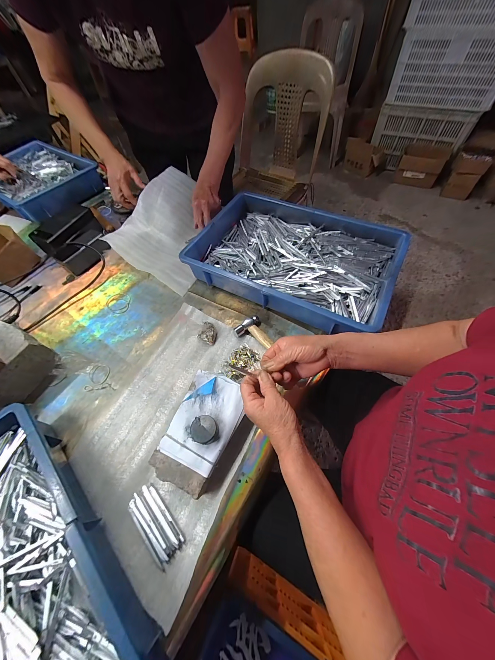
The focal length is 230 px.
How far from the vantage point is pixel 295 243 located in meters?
0.55

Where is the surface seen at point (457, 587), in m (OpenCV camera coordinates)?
(0.134, 0.164, 0.145)

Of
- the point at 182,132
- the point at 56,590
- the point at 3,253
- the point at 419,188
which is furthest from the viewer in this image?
the point at 419,188

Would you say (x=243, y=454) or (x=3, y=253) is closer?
(x=243, y=454)

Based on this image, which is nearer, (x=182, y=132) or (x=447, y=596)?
(x=447, y=596)

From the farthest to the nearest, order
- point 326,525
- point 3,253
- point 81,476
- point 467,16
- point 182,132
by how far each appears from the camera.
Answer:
point 467,16, point 182,132, point 3,253, point 81,476, point 326,525

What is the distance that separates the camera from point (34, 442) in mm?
321

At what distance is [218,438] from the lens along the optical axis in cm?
34.1

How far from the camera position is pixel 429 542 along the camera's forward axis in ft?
0.56

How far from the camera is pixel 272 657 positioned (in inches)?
16.49

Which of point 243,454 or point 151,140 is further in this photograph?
point 151,140

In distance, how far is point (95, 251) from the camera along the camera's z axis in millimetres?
596

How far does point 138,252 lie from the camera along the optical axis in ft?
1.89

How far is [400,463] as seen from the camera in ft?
0.76

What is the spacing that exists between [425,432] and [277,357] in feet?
0.61

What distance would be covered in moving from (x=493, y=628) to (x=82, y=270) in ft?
2.62

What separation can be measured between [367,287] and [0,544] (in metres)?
0.67

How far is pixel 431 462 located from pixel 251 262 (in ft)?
1.48

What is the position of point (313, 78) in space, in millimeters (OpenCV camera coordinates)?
(222, -848, 770)

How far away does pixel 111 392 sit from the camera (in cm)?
42.8

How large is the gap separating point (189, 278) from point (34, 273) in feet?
1.37

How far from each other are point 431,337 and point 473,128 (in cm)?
163.8

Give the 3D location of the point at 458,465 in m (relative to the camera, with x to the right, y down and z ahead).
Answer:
(0.166, 0.106, 0.180)
